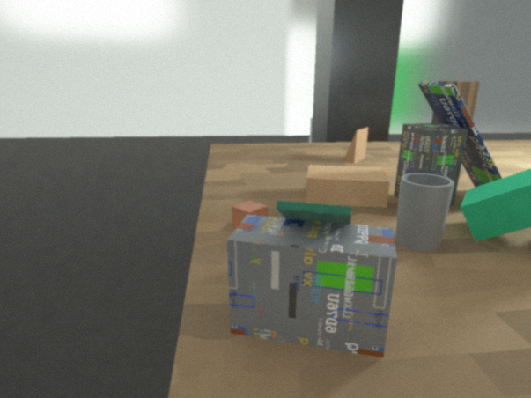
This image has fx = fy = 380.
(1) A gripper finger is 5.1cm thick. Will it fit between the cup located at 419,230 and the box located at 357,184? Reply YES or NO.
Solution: YES.
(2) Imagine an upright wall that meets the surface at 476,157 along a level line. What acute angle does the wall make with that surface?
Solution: 38°.
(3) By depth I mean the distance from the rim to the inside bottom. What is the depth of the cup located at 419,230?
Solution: 6.8cm.
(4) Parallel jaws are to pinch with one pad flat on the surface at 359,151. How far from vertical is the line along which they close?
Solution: 90°.
